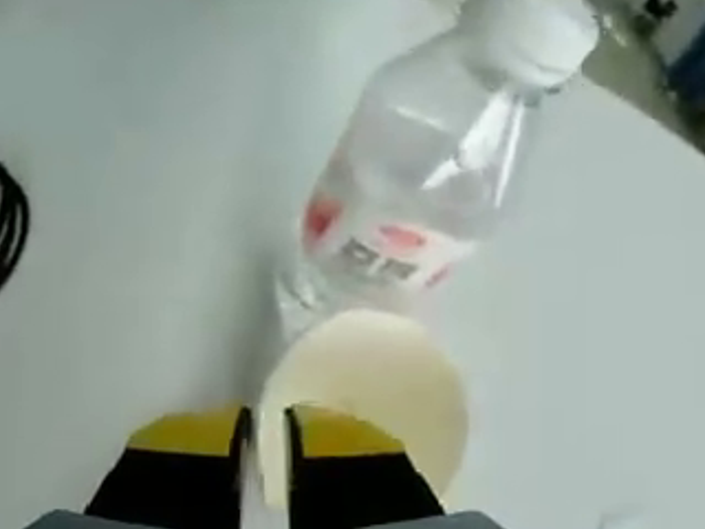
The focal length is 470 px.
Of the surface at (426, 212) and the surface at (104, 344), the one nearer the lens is the surface at (426, 212).
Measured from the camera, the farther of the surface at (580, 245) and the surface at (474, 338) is the surface at (580, 245).
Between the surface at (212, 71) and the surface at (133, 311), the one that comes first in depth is the surface at (133, 311).
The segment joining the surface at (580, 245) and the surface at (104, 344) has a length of 32 cm.
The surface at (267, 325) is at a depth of 22 cm.
